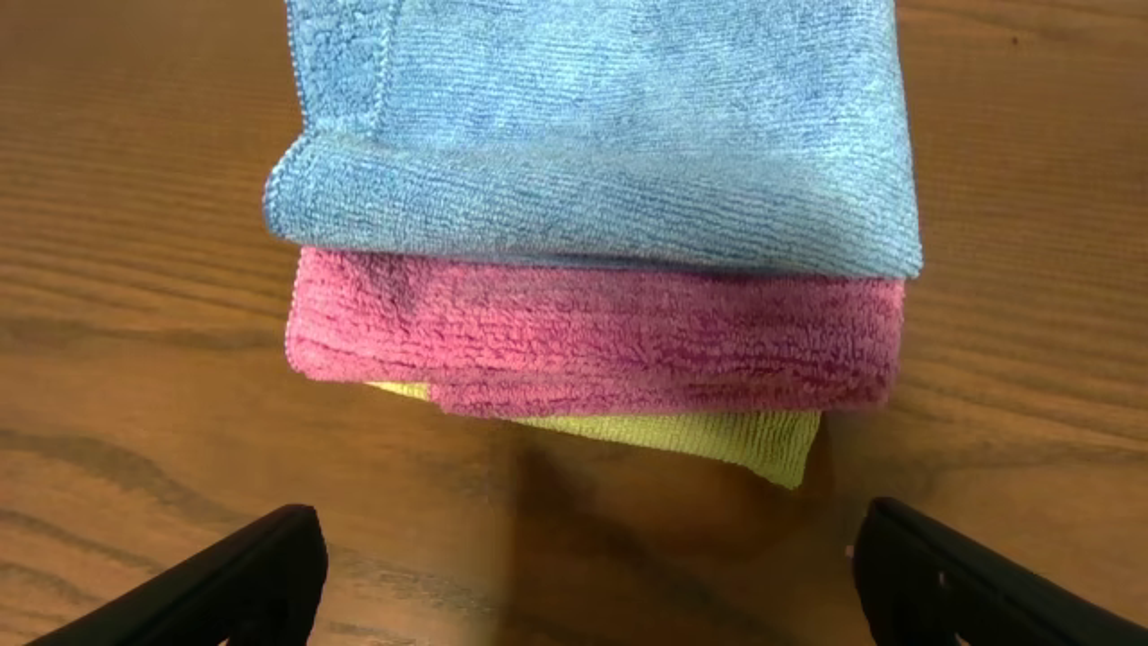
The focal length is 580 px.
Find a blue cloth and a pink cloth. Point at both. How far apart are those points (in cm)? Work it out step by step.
Blue cloth: pixel (592, 124), depth: about 14.5 cm
Pink cloth: pixel (592, 341), depth: about 14.2 cm
Gap across the image: about 5.4 cm
Depth gap = 14.5 - 14.2 = 0.3 cm
Total distance = sqrt(gap across the image^2 + depth gap^2) = sqrt(5.4^2 + 0.3^2) = 5.4 cm
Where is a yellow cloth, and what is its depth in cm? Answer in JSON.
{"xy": [720, 436], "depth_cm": 16.5}
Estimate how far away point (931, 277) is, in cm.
20.2
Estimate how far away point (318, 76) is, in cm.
15.7
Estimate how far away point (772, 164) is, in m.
0.133
